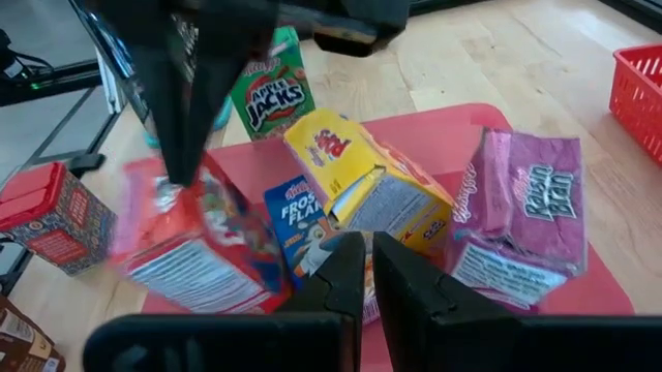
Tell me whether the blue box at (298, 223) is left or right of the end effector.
Left
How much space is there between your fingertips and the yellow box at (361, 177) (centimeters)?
About 5.6 centimeters
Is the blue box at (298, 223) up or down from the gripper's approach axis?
Down
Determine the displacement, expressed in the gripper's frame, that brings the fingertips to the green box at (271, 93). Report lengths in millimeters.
67 millimeters left, 29 millimeters up and 224 millimeters forward
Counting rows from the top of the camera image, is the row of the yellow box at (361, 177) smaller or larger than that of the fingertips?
Smaller
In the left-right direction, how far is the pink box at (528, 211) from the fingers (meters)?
0.067 meters right
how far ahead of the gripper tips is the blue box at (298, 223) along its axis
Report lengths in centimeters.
About 12.7 centimeters
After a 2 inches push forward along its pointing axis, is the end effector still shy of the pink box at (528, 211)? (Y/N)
N
